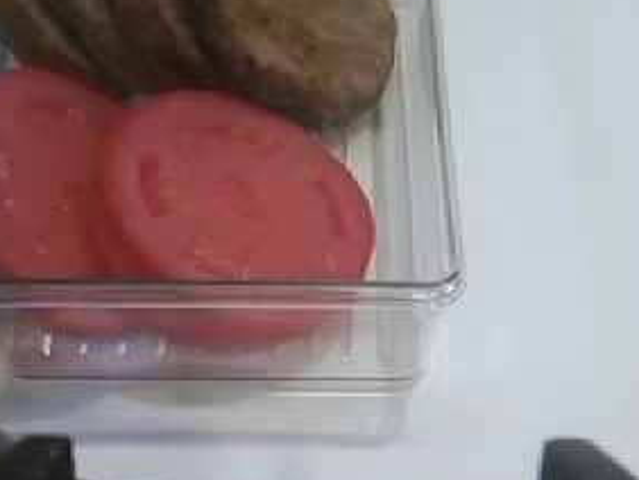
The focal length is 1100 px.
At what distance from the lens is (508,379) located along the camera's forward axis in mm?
317

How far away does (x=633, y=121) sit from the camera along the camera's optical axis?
0.386m

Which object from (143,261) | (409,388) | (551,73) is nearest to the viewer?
(143,261)

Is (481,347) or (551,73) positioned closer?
(481,347)

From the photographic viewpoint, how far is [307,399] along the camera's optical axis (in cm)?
31.2

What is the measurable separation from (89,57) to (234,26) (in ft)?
0.149

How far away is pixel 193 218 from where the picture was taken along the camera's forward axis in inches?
12.05

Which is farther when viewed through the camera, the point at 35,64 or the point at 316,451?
the point at 35,64

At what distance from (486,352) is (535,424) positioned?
0.027 metres

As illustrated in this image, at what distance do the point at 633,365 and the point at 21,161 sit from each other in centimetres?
18.2

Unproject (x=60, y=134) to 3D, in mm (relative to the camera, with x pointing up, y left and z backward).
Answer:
(30, 74, -319)

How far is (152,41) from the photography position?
1.091ft

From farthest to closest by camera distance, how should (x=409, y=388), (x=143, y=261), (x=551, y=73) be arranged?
(x=551, y=73)
(x=409, y=388)
(x=143, y=261)

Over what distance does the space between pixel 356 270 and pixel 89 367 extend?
0.081 meters

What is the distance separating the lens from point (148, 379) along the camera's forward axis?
31.4 cm

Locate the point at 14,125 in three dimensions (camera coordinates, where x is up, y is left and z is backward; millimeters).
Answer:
(31, 84, -305)

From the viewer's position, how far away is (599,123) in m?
0.385

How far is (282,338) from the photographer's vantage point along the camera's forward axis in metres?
0.300

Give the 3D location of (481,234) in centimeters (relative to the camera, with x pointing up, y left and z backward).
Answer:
(0.2, -5.1, -35.2)

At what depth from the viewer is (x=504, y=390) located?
1.031 ft

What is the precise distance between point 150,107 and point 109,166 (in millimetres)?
27

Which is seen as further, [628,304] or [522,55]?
[522,55]

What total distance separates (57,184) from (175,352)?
5.8 cm
